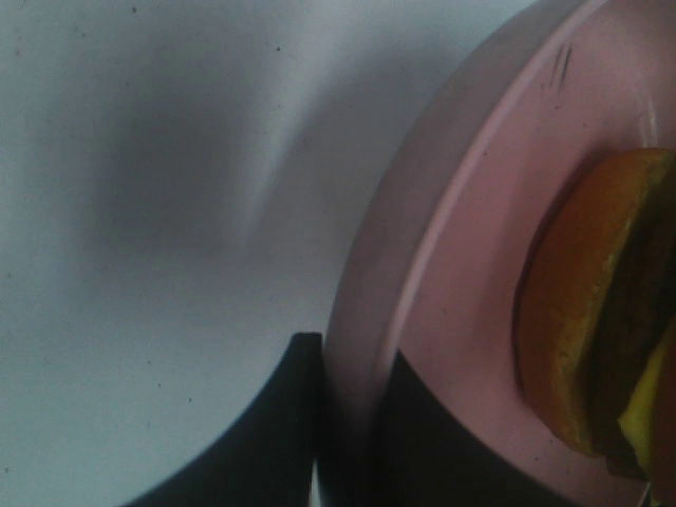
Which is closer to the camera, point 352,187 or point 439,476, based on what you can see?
point 439,476

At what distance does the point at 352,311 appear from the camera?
91 millimetres

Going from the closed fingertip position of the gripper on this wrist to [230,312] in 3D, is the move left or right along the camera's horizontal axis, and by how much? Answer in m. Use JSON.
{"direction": "left", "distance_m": 0.043}

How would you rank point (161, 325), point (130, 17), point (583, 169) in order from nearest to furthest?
1. point (583, 169)
2. point (130, 17)
3. point (161, 325)

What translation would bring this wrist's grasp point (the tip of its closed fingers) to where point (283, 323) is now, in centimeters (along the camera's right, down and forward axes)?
(-2.4, 0.8, 10.8)

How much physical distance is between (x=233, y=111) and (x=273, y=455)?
15.3 cm

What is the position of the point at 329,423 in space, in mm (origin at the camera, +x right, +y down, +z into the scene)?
(-2, 33, 91)

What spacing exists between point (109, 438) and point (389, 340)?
15.1 centimetres

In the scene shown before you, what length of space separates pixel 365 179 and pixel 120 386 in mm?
132

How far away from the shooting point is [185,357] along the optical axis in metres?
0.203

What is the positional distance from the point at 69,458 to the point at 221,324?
67 mm

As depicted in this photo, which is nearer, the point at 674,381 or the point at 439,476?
the point at 439,476

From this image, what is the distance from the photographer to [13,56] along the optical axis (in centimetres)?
15.7

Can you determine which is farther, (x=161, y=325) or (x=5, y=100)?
(x=161, y=325)

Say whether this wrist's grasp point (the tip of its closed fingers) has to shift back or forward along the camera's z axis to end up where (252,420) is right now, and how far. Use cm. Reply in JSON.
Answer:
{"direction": "back", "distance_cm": 4.0}

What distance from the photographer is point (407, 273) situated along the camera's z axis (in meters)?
0.082

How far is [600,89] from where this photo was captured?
14.2cm

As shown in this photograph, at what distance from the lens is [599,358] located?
138 mm

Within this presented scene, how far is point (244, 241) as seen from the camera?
0.211 meters

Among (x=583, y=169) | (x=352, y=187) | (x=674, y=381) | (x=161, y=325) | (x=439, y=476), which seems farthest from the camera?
(x=352, y=187)

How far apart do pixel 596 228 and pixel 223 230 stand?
130 mm

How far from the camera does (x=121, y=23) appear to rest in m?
0.173

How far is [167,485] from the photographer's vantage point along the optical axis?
64mm

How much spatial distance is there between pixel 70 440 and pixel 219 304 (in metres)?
0.067

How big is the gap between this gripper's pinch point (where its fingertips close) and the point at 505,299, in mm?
57

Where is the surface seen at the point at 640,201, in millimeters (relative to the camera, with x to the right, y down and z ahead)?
(81, -8, 142)

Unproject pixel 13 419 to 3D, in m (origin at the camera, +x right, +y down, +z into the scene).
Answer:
(-0.105, 0.060, 0.172)
